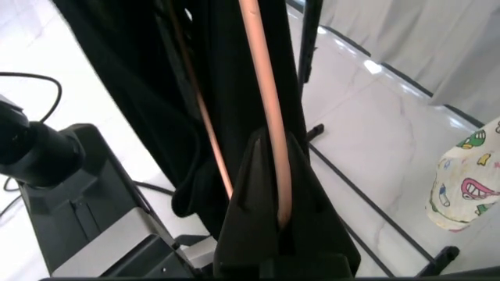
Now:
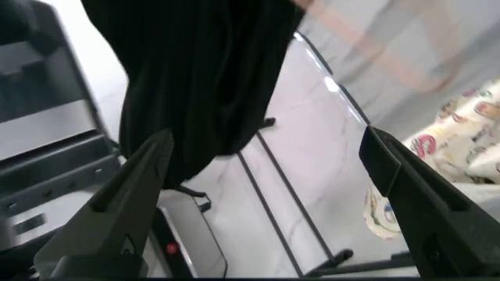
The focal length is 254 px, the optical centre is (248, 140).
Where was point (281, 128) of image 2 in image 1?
[333, 132]
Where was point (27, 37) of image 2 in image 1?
[80, 163]
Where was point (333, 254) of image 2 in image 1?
[434, 256]
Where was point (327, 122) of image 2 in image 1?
[381, 109]
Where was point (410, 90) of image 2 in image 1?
[471, 44]
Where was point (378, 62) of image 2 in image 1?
[419, 26]
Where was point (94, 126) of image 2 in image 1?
[150, 231]
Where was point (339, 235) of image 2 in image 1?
[432, 231]
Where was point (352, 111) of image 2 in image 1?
[406, 86]
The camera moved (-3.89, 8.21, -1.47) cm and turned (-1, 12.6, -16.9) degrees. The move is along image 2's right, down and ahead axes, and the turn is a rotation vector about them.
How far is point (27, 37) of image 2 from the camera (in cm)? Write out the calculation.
In image 1: (80, 163)
Lens distortion: small
Corrected for the turn = (80, 163) rotated by (1, -12.6, 16.9) degrees = (-14, 94)
Parallax in y = 94 - 37 = 57 px
Pixels from centre = 94 - 140 = -46 px
Depth = (focal length × move down - pixels from centre × move ahead) / parallax = (254 × 8.21 - (-46) × (-1.47)) / 57 = (2085.34 - 67.62) / 57 = 2017.72 / 57 = 35.4 cm
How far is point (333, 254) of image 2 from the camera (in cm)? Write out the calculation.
In image 1: (434, 256)
Lens distortion: small
Corrected for the turn = (434, 256) rotated by (1, -12.6, 16.9) degrees = (324, 275)
Parallax in y = 275 - 254 = 21 px
Pixels from centre = 275 - 140 = 135 px
Depth = (focal length × move down - pixels from centre × move ahead) / parallax = (254 × 8.21 - 135 × (-1.47)) / 21 = (2085.34 - (-198.45)) / 21 = 2283.79 / 21 = 108.8 cm
